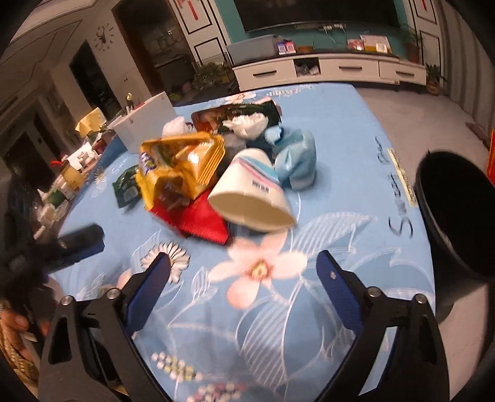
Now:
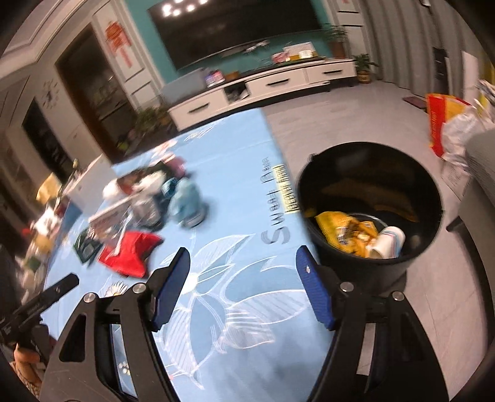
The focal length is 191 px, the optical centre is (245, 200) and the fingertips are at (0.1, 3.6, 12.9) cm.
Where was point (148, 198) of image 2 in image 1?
[241, 142]
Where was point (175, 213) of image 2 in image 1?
[287, 168]
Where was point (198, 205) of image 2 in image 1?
[313, 166]
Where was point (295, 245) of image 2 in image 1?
[419, 241]
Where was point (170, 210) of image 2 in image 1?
[279, 162]
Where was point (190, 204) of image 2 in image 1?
[308, 161]
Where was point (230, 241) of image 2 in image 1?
[353, 220]
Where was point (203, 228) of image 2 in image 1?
[313, 196]
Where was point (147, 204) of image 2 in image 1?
[236, 149]
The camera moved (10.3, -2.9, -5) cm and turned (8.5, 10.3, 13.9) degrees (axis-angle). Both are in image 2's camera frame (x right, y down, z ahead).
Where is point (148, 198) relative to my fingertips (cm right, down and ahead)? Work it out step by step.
Same point in image 1: (241, 142)
Lens distortion: too large to triangulate
Depth: about 29.8 cm
Right of the camera: about -16.6 cm
Down from the camera: about -0.3 cm
From the fingertips = (right, down, depth) - fingertips = (-16.6, -0.3, 29.8) - (0.1, 3.6, 12.9) = (-16.7, -3.9, 16.9) cm
Would the fingertips close on that exact spot? no
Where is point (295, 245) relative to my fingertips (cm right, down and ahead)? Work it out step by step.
Same point in image 1: (419, 241)
Lens distortion: too large to triangulate
Depth: about 20.5 cm
Right of the camera: about 5.6 cm
Down from the camera: about 5.0 cm
From the fingertips = (right, down, depth) - fingertips = (5.6, 5.0, 20.5) - (0.1, 3.6, 12.9) = (5.5, 1.4, 7.6) cm
Would the fingertips close on that exact spot? no
